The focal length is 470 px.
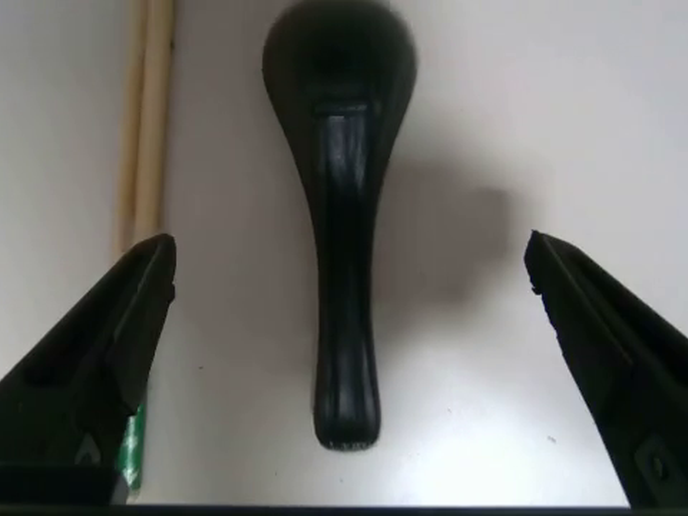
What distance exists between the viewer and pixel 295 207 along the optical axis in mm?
167

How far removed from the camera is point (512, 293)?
0.169 m

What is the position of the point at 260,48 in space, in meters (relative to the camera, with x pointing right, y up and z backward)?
(-0.029, 0.073, -0.161)

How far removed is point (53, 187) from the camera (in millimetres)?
166

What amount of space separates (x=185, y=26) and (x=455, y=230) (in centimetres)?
11.9

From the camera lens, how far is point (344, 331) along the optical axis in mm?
153

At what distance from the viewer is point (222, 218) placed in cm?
17.0

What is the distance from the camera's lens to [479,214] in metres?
0.167

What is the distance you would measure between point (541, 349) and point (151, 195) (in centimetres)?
15.1

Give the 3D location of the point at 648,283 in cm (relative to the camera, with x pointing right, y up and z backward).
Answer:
(10.6, -0.9, -16.8)

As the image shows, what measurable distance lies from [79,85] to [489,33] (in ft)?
0.474

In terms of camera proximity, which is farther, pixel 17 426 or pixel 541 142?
pixel 541 142

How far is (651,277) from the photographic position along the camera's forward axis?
0.168 m

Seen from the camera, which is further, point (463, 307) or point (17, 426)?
point (463, 307)

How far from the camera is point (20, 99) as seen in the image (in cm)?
16.1

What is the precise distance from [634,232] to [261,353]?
0.140 metres

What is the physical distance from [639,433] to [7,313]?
198 mm

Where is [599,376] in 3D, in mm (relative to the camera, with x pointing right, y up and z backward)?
(51, -23, -95)

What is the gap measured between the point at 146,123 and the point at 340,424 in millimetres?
124

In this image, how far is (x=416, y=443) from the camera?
0.586ft
